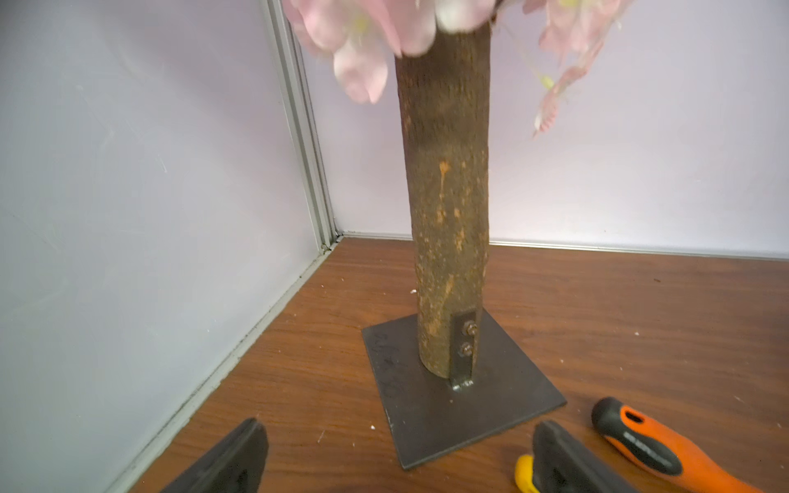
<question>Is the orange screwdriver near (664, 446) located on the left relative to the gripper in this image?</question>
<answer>No.</answer>
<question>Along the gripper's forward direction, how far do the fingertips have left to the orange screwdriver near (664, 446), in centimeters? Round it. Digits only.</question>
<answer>5</answer>
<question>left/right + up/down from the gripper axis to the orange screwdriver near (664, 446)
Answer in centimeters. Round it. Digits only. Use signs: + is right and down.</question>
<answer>17, 9</answer>
